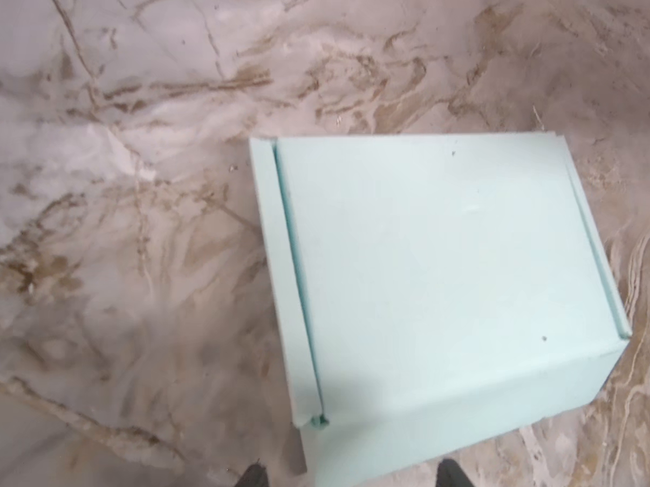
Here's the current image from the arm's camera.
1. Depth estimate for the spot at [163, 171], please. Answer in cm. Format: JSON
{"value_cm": 17.6}
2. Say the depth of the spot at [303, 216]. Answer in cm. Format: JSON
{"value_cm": 13.7}
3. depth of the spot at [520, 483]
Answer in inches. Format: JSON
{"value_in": 6.4}
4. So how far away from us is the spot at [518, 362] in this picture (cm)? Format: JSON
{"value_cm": 13.6}
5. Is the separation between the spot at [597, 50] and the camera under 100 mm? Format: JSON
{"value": false}
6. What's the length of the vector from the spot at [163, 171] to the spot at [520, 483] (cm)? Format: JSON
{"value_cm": 22.1}
